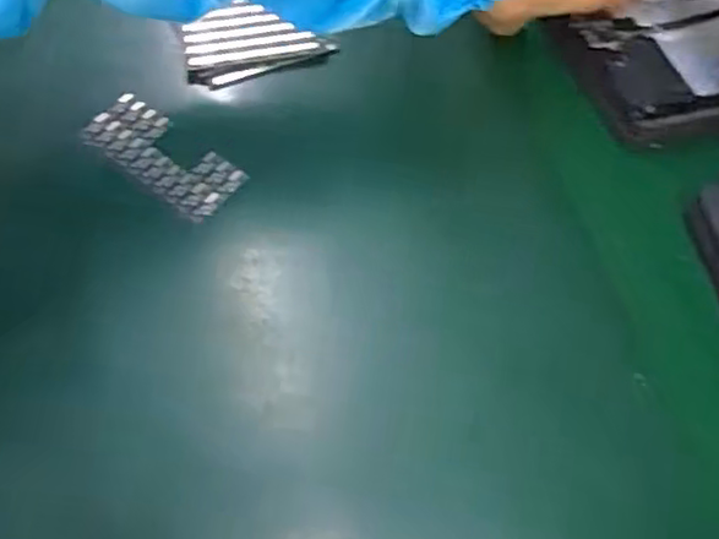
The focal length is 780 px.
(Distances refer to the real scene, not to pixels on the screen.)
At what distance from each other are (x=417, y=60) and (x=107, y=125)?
19.5 centimetres

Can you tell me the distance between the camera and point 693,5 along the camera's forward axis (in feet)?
1.666

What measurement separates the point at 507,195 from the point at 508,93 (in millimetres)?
66

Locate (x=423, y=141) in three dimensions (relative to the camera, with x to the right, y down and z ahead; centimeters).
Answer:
(3.8, -8.0, 47.7)

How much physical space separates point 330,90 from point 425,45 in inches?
2.61

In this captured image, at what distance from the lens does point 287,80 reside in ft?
1.572

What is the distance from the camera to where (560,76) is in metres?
0.478

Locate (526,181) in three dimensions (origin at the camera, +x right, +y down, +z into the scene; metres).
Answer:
(0.097, -0.053, 0.465)

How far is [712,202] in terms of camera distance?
43.1 cm

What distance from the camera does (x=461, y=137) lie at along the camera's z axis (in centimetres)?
47.5

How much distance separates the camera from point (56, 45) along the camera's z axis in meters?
0.464

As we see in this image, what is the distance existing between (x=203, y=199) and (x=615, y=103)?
24.8cm

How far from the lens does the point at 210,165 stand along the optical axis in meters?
0.437

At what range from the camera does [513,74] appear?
1.578 ft

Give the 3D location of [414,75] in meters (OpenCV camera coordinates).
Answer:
(0.034, -0.122, 0.483)

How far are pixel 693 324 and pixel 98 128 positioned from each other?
35.3 cm

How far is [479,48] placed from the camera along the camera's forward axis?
0.487 meters
